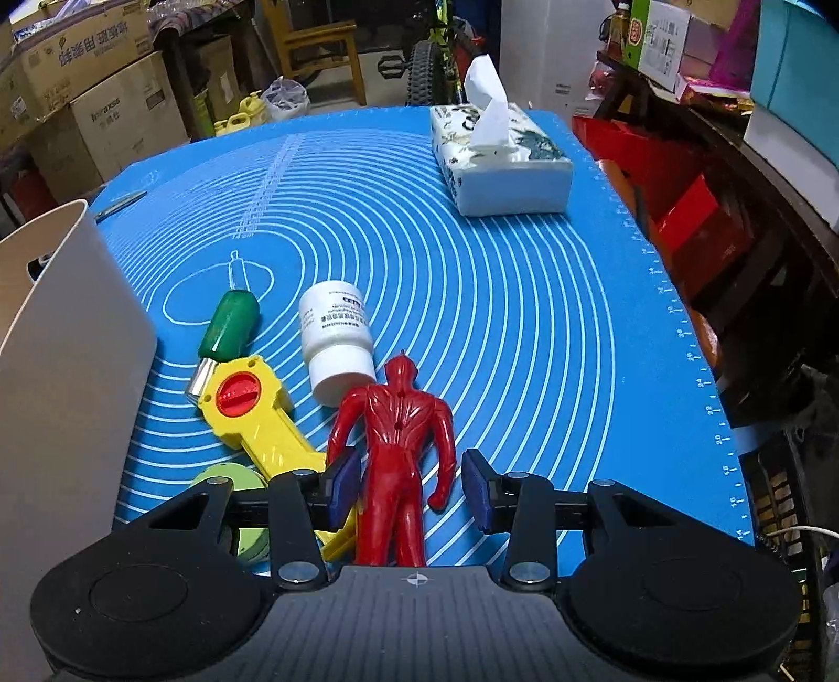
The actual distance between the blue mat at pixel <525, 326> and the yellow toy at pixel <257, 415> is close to 16.1 centimetres.
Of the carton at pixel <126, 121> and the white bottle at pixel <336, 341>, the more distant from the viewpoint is the carton.
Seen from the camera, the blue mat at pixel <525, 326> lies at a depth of 23.4 centimetres.
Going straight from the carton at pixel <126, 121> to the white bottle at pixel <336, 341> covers 107.4 centimetres.
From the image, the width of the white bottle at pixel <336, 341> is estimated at 3.7 centimetres.
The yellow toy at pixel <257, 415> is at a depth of 18.1 centimetres.
